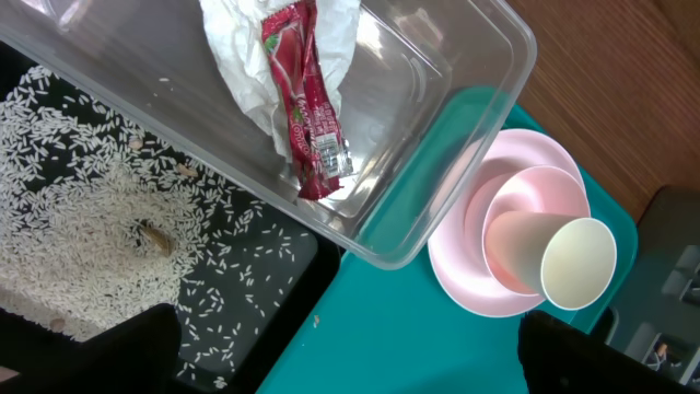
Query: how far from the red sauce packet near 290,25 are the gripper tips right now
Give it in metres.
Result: I estimate 0.217 m.
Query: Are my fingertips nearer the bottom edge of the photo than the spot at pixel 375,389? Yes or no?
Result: No.
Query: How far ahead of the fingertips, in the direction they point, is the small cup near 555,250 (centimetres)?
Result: I'd say 17.1 cm.
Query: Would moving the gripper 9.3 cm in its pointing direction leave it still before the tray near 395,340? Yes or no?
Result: yes
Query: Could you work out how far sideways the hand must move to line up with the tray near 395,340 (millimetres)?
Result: That's 43 mm to the right.
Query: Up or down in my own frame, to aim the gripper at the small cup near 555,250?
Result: You'd move down.
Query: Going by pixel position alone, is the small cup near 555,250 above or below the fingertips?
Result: In the photo, the small cup near 555,250 is above the fingertips.
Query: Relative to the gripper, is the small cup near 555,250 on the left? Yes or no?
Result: no
